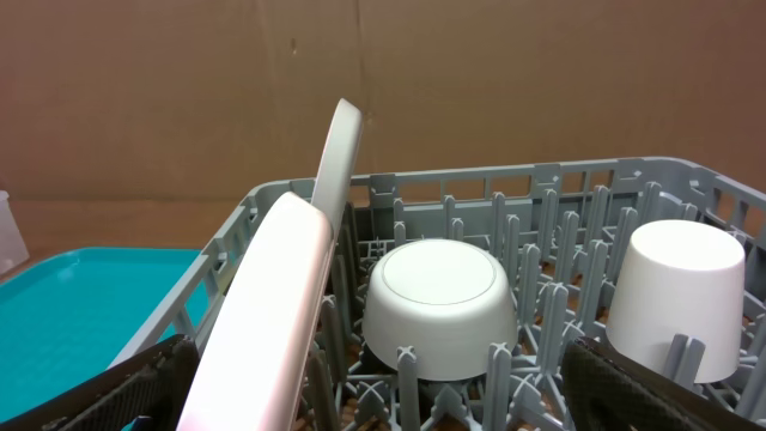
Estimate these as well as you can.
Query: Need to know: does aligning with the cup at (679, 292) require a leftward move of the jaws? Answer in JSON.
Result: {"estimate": false}
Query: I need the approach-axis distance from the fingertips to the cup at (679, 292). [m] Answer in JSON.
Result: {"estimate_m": 0.118}
